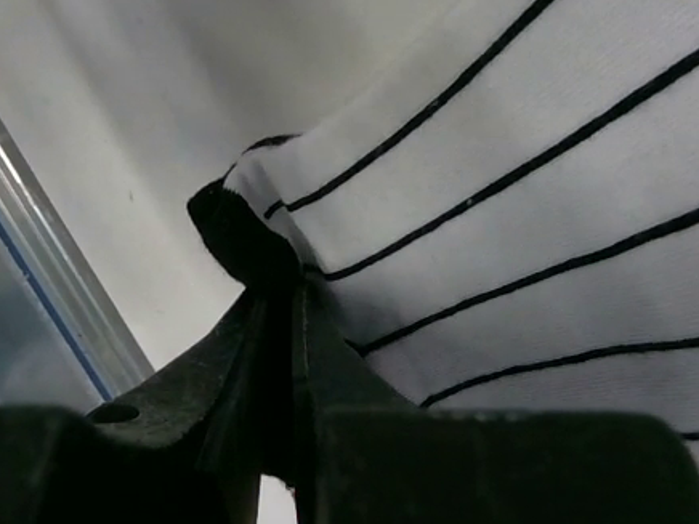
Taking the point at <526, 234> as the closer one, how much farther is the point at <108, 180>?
approximately 10.8 centimetres
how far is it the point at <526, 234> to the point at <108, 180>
approximately 15.9 centimetres
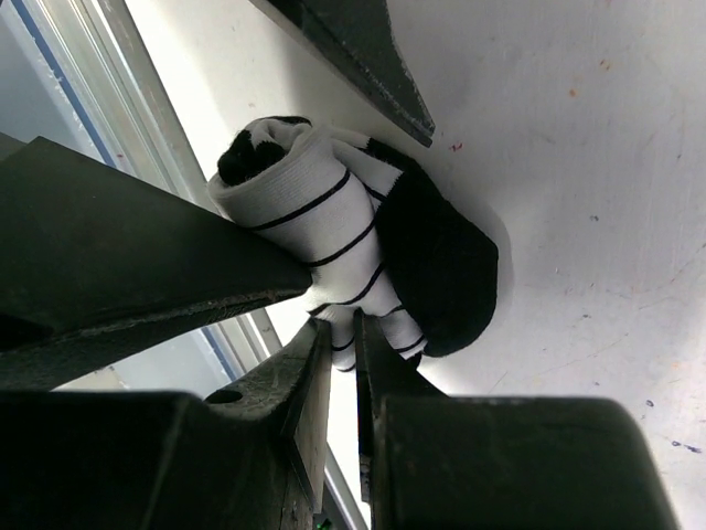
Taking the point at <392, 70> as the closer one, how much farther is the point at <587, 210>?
approximately 2.7 centimetres
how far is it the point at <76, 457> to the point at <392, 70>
approximately 6.5 centimetres
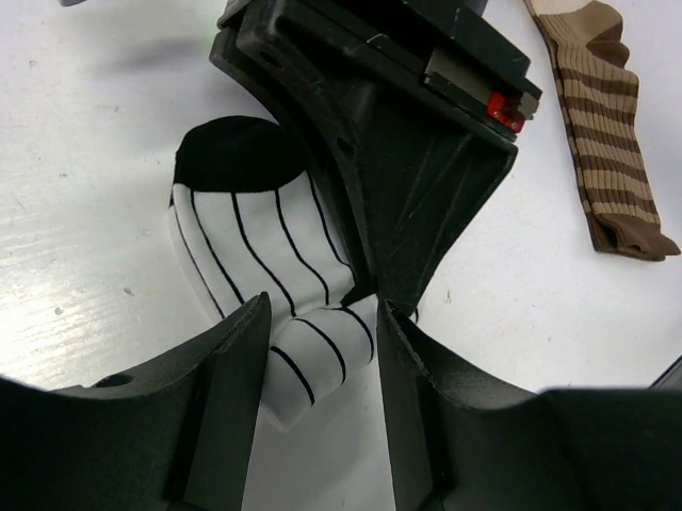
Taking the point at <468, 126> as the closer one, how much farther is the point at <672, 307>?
approximately 16.1 centimetres
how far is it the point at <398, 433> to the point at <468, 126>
approximately 9.9 centimetres
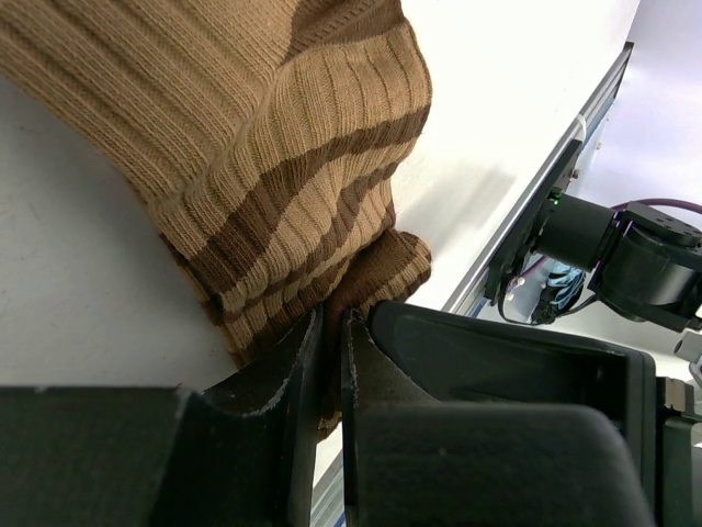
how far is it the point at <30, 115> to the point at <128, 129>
approximately 1.3 centimetres
